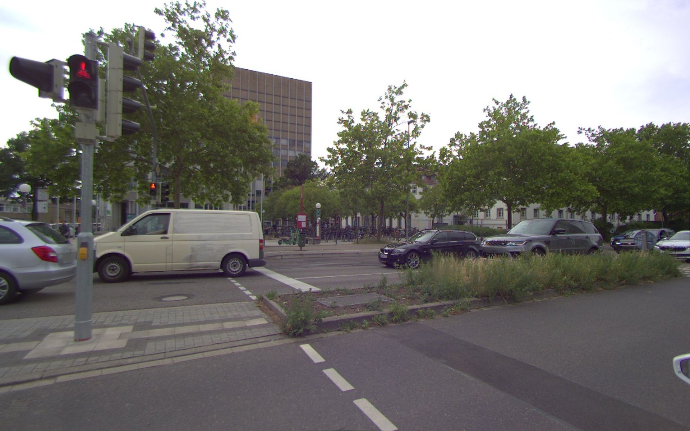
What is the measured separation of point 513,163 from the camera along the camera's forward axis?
30.4m

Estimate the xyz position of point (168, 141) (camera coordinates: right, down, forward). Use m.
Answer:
(-8.79, -3.62, 17.39)

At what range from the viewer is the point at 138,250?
9.31 meters

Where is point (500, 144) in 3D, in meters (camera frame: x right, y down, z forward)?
(12.56, -5.82, 29.01)

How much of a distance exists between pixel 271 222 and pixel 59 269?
5378 millimetres

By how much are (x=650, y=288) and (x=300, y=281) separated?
875 cm

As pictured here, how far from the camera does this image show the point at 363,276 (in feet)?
33.9

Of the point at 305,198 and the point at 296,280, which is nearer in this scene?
the point at 296,280

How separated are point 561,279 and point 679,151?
4973cm

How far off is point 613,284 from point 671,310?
9.44 feet

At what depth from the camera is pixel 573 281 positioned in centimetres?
822

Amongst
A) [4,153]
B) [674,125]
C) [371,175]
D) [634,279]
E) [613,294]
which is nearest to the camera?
[613,294]

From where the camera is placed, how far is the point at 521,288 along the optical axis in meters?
6.80

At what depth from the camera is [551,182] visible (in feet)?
90.4

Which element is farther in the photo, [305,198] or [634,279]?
[305,198]

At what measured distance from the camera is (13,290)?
20.5 feet

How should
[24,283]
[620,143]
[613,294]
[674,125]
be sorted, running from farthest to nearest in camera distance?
[674,125], [620,143], [613,294], [24,283]

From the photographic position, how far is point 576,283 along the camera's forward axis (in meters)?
8.18

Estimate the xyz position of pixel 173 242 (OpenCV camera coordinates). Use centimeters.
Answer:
(-475, 65, 965)

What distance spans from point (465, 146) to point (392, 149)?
6.41m

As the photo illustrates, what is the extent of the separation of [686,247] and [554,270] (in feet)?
45.9

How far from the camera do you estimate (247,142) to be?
2012 cm

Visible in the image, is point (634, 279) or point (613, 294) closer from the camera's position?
point (613, 294)
